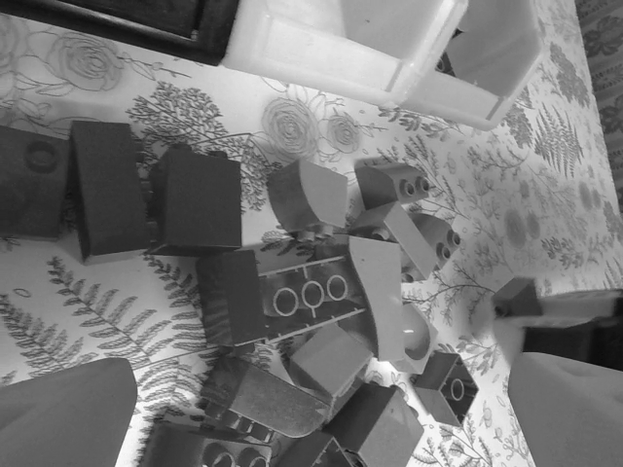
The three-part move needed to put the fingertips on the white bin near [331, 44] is 0.2 inches right, 3.0 inches up and 5.9 inches forward.
